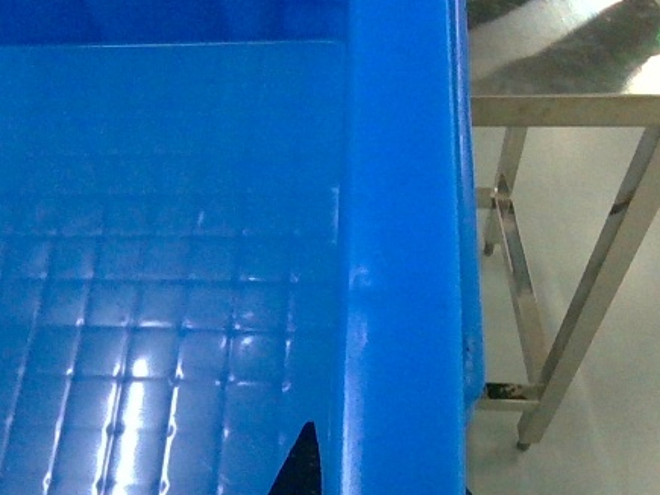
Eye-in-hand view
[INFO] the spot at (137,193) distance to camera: 268 mm
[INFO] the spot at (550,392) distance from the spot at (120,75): 971 mm
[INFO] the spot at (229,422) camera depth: 233 mm
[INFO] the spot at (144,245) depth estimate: 257 mm
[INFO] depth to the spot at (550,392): 1066 mm
